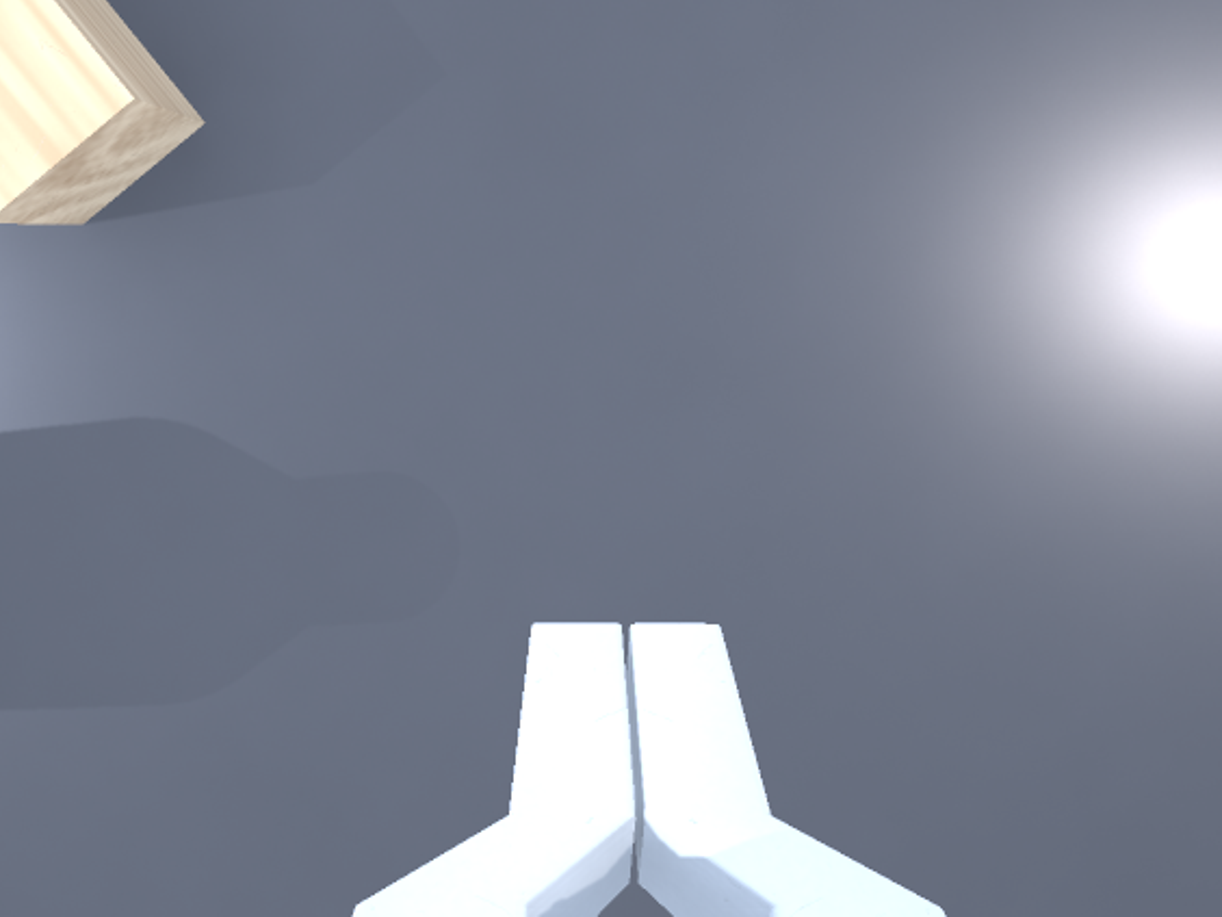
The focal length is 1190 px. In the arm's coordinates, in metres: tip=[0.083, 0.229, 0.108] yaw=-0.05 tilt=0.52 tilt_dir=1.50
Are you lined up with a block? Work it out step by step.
Block: pixel (3, 57)
Spot straight below the gripper: (569, 436)
Offset right in the image ~ -0.106 m
Offset up in the image ~ 0.079 m
Image right, in the arm's axes = (cos(yaw), sin(yaw)) = (cos(-0.05), sin(-0.05)) = (0.999, -0.050)
Image up, in the arm's axes = (-sin(yaw), cos(yaw)) = (0.050, 0.999)
Move = offset right * image right + offset up * image up = -0.106 * (0.999, -0.050) + 0.079 * (0.050, 0.999) = (-0.102, 0.084) m
Goal = tip + move = (0.083, 0.229) + (-0.102, 0.084) = (-0.019, 0.313) m
Distance to move = sqrt((-0.102)**2 + 0.084**2) = 0.132 m
Lined up (within 0.02 m)? 0.132 >= 0.02, so no
